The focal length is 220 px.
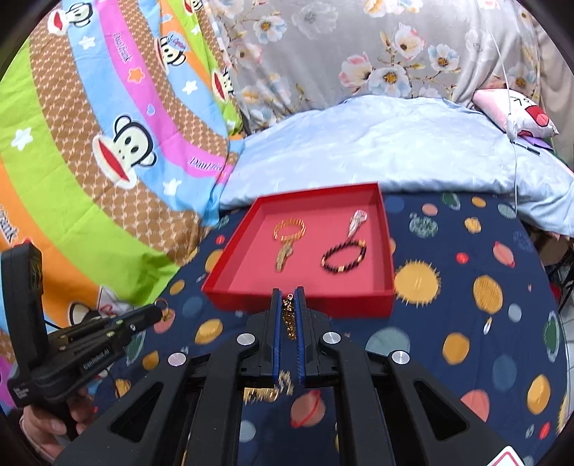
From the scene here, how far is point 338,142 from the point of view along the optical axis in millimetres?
618

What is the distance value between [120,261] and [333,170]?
48.9 cm

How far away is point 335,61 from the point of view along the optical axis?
79.2 cm

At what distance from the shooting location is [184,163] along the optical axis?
0.590 m

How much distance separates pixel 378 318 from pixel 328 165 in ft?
1.255

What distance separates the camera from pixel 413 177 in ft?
1.226

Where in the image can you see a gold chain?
[288, 317]

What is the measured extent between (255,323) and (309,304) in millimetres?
157

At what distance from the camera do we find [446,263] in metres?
0.250

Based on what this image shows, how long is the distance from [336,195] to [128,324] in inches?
14.79

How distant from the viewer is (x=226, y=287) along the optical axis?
330 millimetres

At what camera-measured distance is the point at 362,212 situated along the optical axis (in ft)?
1.227

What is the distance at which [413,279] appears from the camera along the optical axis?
252 millimetres

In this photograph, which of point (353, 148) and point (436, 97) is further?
point (436, 97)

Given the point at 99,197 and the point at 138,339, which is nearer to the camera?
the point at 138,339

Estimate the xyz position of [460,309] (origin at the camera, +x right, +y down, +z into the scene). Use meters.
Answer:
(0.204, 0.081, 0.196)

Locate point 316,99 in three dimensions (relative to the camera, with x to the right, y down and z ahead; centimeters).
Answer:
(14.8, -74.2, 98.8)

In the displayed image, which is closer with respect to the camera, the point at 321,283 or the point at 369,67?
the point at 321,283
